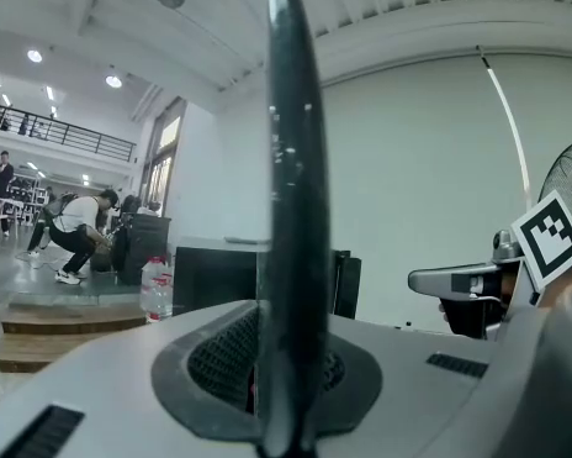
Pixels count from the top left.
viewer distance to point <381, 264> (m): 1.42
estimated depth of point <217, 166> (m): 2.18
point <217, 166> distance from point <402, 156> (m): 2.02
